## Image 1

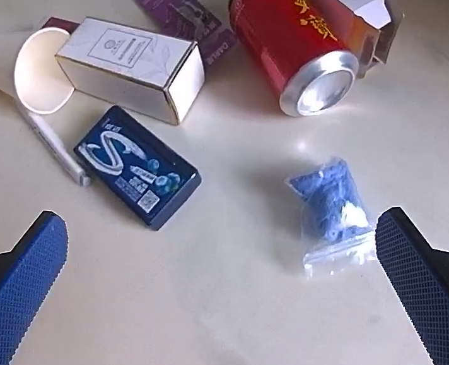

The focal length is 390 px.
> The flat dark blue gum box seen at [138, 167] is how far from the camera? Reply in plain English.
The z-distance from the camera to the flat dark blue gum box seen at [138, 167] is 26.2cm.
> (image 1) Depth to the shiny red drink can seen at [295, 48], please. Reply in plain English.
The z-distance from the camera to the shiny red drink can seen at [295, 48] is 23.9cm.
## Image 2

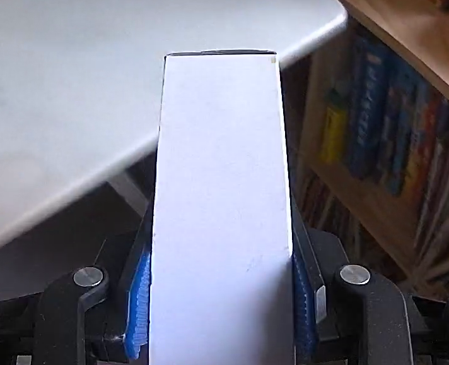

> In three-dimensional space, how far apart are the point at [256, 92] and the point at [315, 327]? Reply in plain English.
The distance of the point at [256, 92] from the point at [315, 327] is about 6.4cm.
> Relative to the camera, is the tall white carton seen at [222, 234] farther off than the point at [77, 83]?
No
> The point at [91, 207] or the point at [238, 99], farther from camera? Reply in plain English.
Comparing how far the point at [91, 207] and the point at [238, 99] are from the camera, the farther is the point at [91, 207].
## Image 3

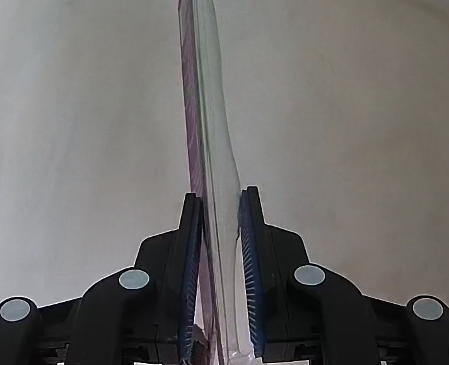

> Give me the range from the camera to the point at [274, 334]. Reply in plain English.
The camera is separated from the point at [274, 334] by 7.1cm.
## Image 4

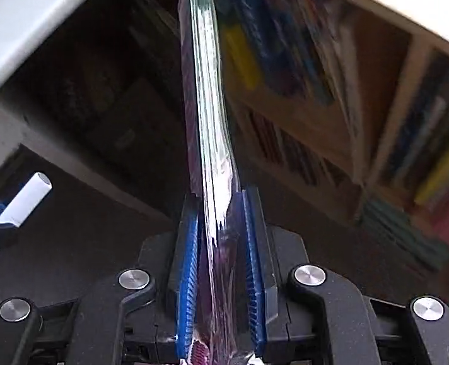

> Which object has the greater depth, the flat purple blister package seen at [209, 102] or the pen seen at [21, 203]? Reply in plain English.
Given the flat purple blister package seen at [209, 102] and the pen seen at [21, 203], the farther one from the lens is the pen.
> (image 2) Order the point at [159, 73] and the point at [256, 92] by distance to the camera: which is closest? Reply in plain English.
Between the point at [159, 73] and the point at [256, 92], the lens is nearest to the point at [256, 92].
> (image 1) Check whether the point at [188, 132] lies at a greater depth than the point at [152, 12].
No
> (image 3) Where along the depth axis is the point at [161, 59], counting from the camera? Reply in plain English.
The estimated depth of the point at [161, 59] from the camera is 26.6cm.
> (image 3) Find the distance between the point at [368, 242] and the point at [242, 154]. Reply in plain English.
A string stretched from the point at [368, 242] to the point at [242, 154] would measure 9.1cm.
